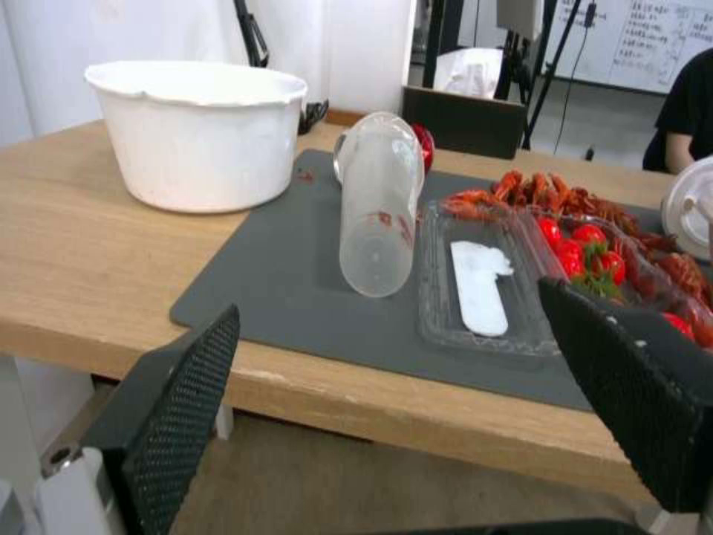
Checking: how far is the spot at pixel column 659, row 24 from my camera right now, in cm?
It's 213.4cm away.

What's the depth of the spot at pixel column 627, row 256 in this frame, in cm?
Its depth is about 34.9cm.

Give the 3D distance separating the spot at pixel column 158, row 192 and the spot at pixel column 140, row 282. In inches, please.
They're about 4.2in apart.

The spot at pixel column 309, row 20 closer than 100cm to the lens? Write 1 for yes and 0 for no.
1

